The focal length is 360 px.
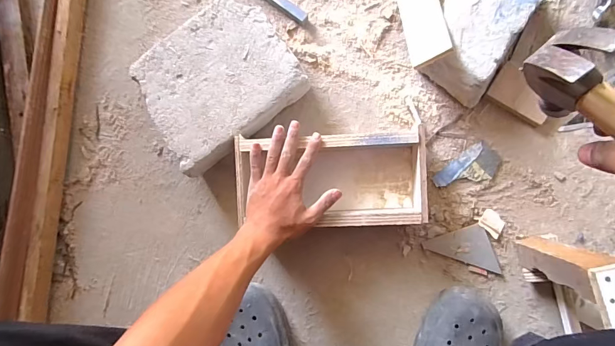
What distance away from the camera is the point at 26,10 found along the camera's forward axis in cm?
67.9

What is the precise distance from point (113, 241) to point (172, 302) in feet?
1.33

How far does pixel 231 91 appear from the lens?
56.6 centimetres

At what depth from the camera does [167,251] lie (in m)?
0.65

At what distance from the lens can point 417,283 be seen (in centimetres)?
59.3

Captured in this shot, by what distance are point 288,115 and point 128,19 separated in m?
0.35

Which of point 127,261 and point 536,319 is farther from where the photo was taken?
point 127,261

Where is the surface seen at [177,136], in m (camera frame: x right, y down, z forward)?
(-0.207, -0.058, 0.574)

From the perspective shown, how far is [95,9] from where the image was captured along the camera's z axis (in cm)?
67.8

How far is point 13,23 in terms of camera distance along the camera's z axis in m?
0.69

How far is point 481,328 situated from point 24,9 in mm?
958

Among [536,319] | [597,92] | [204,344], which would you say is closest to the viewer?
[597,92]

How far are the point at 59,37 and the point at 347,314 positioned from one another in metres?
0.71

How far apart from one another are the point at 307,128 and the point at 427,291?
0.34 m

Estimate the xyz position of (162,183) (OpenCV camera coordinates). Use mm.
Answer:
(-263, 19, 653)

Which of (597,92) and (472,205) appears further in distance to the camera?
(472,205)

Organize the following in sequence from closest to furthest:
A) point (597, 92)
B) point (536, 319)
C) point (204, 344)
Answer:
point (597, 92) → point (204, 344) → point (536, 319)

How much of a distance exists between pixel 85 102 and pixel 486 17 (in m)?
0.69

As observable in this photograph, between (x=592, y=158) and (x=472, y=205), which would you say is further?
(x=472, y=205)

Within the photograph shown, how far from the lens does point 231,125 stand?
563 millimetres

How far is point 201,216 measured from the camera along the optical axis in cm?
64.3

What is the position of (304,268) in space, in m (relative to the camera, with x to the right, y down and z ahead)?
(-0.005, 0.163, 0.616)

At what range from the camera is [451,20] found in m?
0.52
